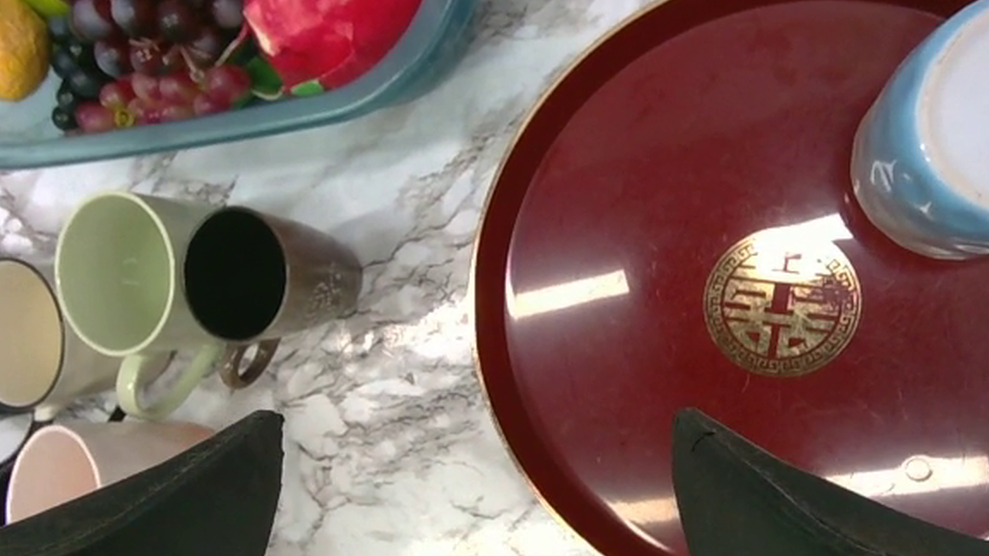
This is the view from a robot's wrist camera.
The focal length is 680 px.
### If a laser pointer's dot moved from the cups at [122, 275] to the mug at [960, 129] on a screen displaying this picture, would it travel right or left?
right

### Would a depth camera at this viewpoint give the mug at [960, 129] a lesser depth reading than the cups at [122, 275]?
yes

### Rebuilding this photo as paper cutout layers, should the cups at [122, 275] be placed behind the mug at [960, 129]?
yes

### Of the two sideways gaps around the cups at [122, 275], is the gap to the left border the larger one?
no

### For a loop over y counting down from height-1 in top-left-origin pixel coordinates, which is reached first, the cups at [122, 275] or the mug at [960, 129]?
the cups

